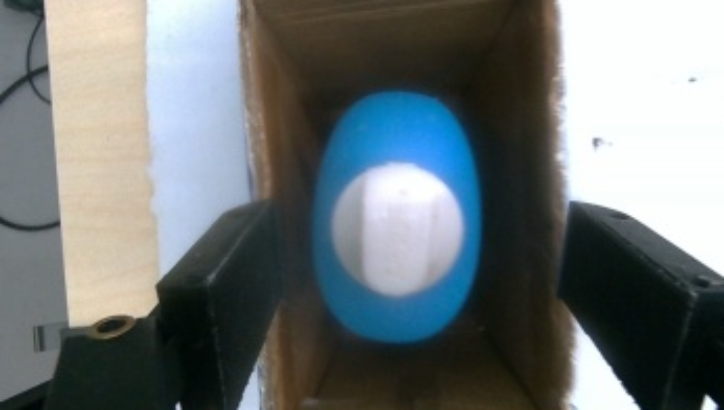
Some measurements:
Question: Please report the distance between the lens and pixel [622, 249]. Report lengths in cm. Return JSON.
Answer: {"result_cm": 8}

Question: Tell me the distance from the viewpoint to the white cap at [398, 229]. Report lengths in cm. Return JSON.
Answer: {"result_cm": 10}

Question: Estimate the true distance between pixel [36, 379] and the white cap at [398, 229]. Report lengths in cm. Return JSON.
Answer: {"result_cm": 124}

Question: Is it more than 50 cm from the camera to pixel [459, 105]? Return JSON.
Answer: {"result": false}

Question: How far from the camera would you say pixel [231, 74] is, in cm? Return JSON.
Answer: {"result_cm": 32}

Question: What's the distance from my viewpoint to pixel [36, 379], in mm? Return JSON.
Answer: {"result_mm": 1022}

